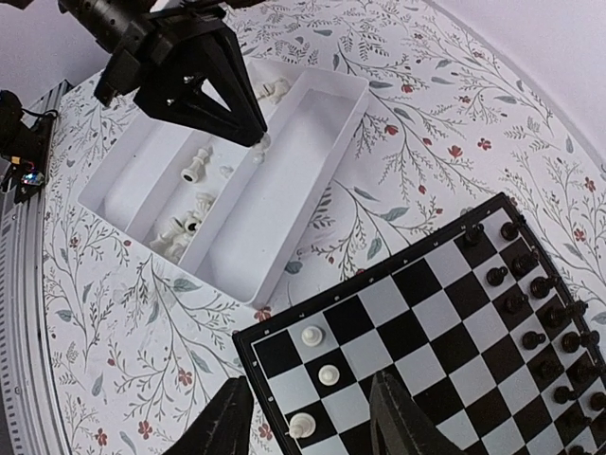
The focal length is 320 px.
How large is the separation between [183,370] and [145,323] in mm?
63

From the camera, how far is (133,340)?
27.9cm

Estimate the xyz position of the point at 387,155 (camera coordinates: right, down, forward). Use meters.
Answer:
(0.087, -0.072, 0.323)

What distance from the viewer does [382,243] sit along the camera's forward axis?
286 mm

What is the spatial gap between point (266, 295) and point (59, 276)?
0.934ft

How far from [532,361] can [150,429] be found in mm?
346

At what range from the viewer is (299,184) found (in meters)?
0.321

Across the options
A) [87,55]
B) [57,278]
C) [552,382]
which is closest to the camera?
[552,382]

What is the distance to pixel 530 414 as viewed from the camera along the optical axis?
187 mm

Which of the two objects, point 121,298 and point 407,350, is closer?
point 407,350

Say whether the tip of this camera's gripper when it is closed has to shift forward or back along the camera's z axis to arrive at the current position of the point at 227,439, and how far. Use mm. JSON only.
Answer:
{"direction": "back", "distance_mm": 23}

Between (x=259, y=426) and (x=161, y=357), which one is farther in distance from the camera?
(x=161, y=357)

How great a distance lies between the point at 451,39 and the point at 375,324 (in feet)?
1.382

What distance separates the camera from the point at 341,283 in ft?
0.859

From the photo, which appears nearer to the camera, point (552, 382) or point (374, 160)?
point (552, 382)

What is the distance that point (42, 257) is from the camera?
0.341m

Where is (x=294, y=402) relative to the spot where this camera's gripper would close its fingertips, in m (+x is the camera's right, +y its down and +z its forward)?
(-0.009, 0.085, 0.132)

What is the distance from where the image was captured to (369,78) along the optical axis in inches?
14.77

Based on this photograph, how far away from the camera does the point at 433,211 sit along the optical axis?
291 millimetres

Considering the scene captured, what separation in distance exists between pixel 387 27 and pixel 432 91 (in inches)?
6.09

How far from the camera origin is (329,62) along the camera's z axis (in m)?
0.398

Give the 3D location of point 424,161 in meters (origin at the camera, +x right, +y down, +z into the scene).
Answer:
(0.124, -0.066, 0.314)

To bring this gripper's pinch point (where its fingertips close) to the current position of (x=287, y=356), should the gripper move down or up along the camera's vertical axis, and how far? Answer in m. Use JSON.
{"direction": "down", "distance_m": 0.051}

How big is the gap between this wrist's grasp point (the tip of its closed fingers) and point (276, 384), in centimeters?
15.9

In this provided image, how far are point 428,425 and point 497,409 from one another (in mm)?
207

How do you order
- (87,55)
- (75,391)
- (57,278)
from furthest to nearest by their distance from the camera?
(87,55) → (57,278) → (75,391)

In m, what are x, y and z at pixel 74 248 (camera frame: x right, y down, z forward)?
(-0.291, 0.030, 0.337)
